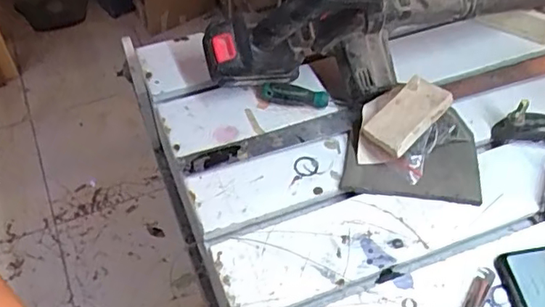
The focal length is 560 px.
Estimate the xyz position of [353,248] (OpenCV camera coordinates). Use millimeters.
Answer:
(83, 99, 572)

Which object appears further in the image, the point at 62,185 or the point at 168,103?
the point at 62,185

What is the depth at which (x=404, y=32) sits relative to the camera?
735 millimetres

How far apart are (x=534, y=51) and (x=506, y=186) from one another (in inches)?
8.93

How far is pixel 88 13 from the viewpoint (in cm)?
190.7

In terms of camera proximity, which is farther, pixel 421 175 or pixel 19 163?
pixel 19 163

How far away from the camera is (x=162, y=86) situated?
0.707 metres

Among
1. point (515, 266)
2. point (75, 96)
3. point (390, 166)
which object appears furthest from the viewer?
point (75, 96)

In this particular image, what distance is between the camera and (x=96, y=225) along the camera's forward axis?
1.466 m

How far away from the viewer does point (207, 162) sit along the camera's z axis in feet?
2.044

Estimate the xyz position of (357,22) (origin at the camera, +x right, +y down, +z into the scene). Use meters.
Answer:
(0.091, -0.140, 0.599)

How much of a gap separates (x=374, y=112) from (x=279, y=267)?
0.675ft

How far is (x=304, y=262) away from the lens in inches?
22.08

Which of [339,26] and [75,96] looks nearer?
[339,26]

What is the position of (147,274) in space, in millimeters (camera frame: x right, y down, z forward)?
(-311, 303, 1379)

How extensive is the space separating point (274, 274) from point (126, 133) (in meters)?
1.174

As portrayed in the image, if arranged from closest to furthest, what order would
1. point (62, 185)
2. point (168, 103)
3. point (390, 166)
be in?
1. point (390, 166)
2. point (168, 103)
3. point (62, 185)

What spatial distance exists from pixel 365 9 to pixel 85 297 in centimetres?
107.5

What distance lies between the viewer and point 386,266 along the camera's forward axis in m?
0.565

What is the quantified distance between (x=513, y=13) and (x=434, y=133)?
0.229m

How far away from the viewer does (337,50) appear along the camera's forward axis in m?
0.651

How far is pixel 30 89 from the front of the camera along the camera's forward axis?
5.697 ft

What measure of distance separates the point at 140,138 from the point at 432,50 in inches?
40.90
